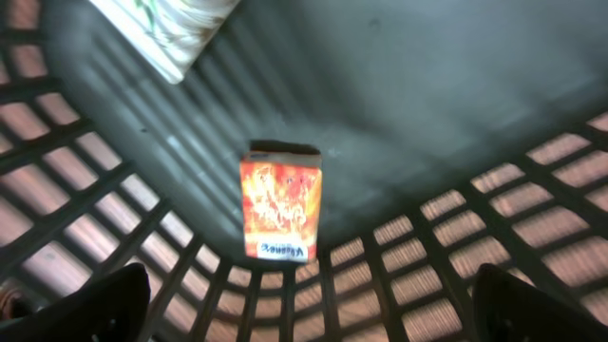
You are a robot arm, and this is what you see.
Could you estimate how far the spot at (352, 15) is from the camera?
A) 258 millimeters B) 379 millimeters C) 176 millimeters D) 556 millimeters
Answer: C
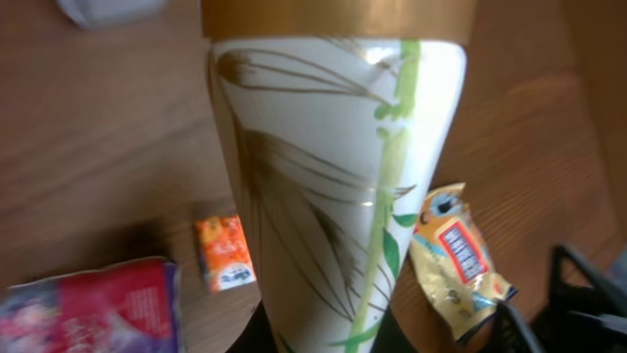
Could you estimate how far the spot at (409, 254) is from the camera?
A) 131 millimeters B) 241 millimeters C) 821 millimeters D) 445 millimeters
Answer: D
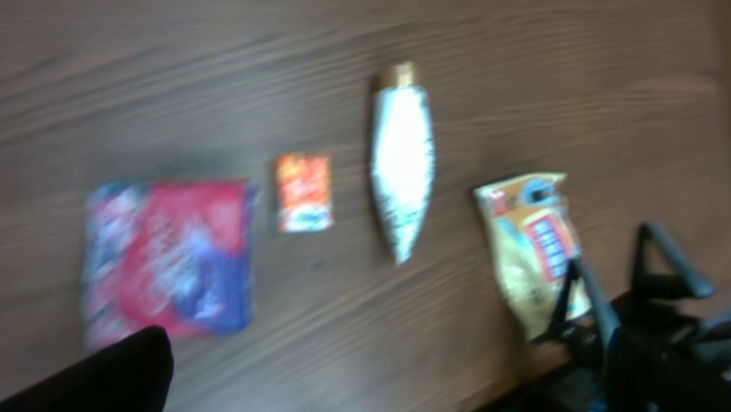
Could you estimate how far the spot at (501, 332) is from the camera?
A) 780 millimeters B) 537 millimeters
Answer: B
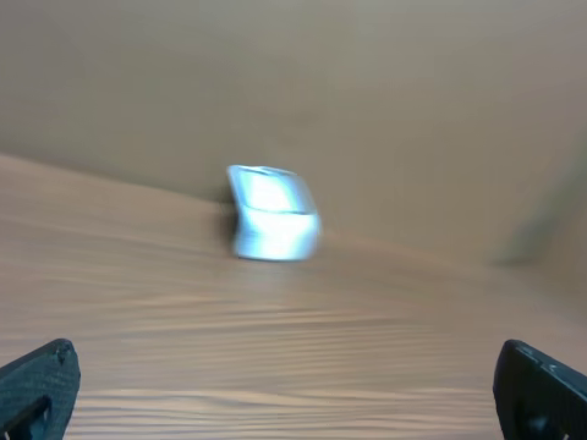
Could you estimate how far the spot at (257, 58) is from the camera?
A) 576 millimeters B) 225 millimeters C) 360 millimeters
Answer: A
